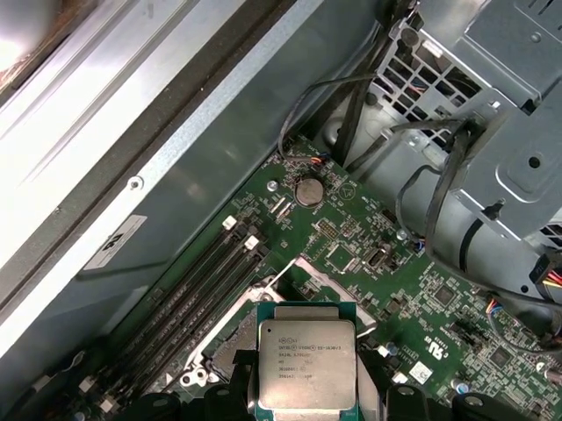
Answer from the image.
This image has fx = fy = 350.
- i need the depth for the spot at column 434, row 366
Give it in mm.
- Somewhere near 246 mm.
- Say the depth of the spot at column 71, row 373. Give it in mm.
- Roughly 245 mm.
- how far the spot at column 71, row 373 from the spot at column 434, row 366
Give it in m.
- 0.26 m or so.
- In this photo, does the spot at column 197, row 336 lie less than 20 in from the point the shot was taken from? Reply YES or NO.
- YES
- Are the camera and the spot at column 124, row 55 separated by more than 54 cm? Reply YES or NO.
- NO
